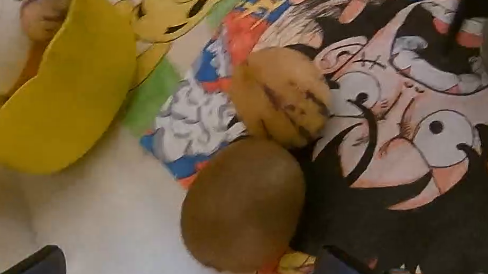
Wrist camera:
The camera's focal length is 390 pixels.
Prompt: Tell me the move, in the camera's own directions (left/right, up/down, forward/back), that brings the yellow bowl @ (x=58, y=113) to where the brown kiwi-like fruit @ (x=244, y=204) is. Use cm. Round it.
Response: right: 12, down: 5, back: 11

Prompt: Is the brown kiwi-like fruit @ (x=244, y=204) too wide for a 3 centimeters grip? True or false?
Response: True.

